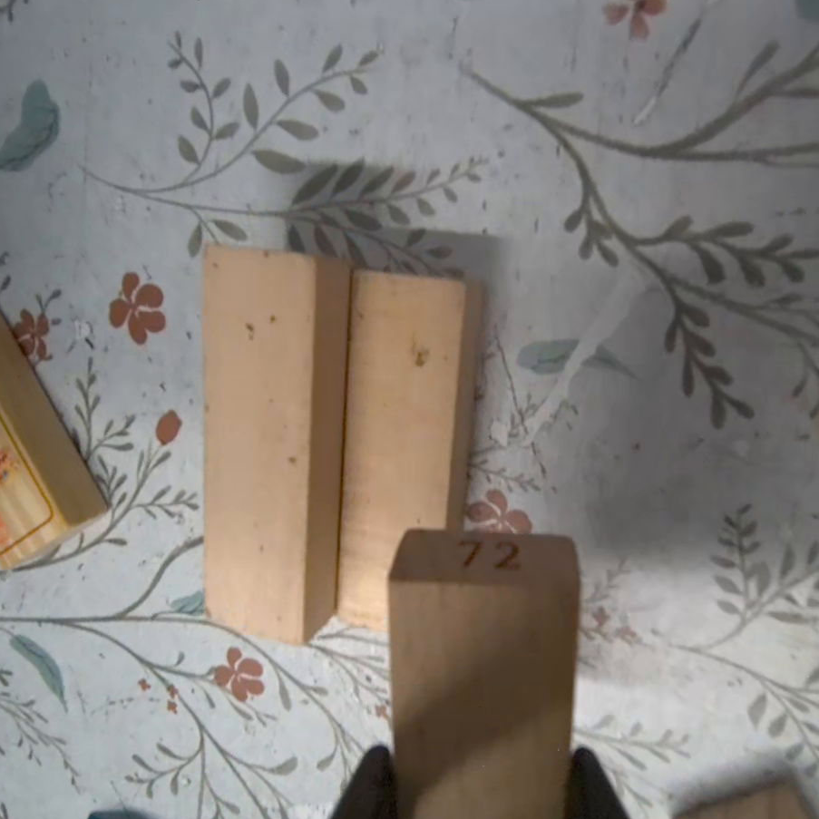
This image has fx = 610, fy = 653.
Prompt: In a horizontally flipped copy of this photo, which side of the tan plank at (481, 591) would the plain plank at (275, 297) be on: right or left?
Options: left | right
Response: right

Prompt: Putting the tan plank at (481, 591) and the plain plank at (275, 297) in a lunchbox without changing their sideways order in the image, on which side does the tan plank at (481, 591) end up: right or left?
Options: left | right
Response: right

Prompt: Dragging both straight at the camera, does the plain plank at (275, 297) reach it before the tan plank at (481, 591)?
Options: no | yes
Response: no

Prompt: Under the convention that brightness falls off with distance from the lens in a depth image, which object shows up more dimly, the tan plank at (481, 591) or the plain plank at (275, 297)?
Options: the tan plank | the plain plank
Response: the plain plank

